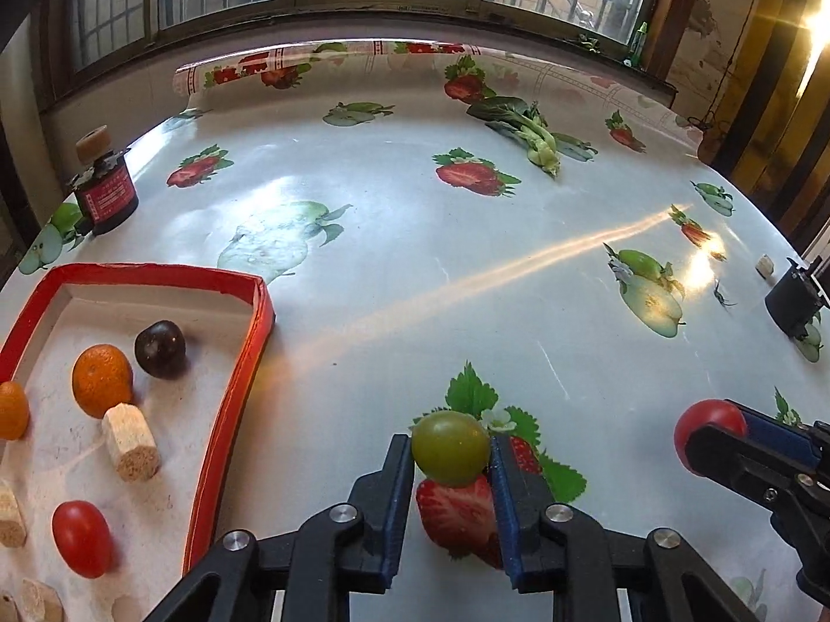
If the arm swaps the places of the green tomato at [449, 442] and the red tomato at [722, 413], which way does the green tomato at [449, 442] travel in the image, left or right?
=> right
In the camera image, is it false that the red tomato at [722, 413] isn't on the green tomato at [449, 442]'s left?
=> no
Would the red-rimmed tray at [173, 289] be right of centre in a horizontally flipped copy of this image?
=> yes
After flipping this image so left swaps with right, is the red-rimmed tray at [173, 289] on the left or right?
=> right
